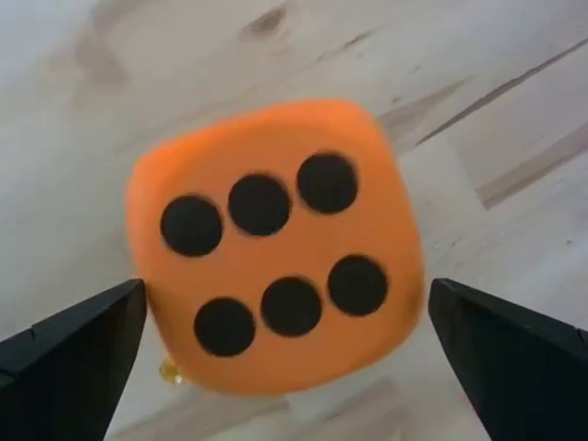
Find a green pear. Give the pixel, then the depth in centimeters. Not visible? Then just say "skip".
skip
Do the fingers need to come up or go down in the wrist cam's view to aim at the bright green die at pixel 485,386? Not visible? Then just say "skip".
skip
How much up-down offset separates the orange die at pixel 273,245 from the TCP's approach line in the tool frame? (Unit: centimeters)
Not visible? Then just say "skip".
Looks like 1.4 centimeters up.
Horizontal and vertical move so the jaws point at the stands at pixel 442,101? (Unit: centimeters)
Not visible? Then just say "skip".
skip
